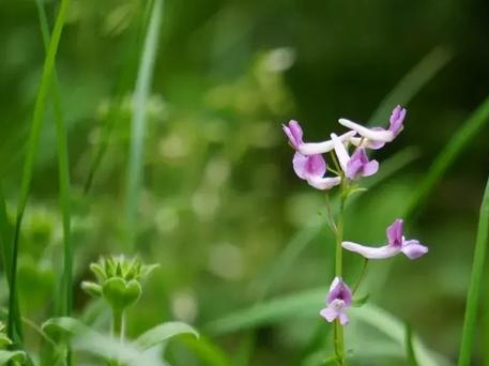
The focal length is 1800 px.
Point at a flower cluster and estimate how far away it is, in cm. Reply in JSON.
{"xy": [342, 179], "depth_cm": 45.5}
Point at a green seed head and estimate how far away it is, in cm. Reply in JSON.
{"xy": [118, 280], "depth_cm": 48.2}
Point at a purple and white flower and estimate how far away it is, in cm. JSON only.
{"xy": [391, 245], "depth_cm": 44.8}
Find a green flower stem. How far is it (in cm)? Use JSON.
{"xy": [337, 323], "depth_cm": 45.5}
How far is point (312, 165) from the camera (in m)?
0.46
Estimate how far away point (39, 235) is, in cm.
63.0
